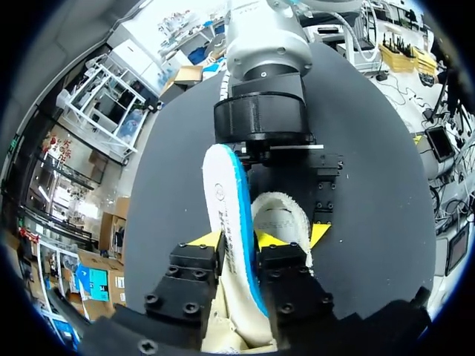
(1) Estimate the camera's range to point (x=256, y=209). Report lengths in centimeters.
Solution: 17.1 centimeters
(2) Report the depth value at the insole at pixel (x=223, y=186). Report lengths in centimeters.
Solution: 9.5 centimeters
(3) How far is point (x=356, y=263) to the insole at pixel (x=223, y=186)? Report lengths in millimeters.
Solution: 178 millimeters
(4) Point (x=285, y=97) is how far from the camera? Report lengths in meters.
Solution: 0.081 meters
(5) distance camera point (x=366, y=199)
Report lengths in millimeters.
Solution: 145 millimeters
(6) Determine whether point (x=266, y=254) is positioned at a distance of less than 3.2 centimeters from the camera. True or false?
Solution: false
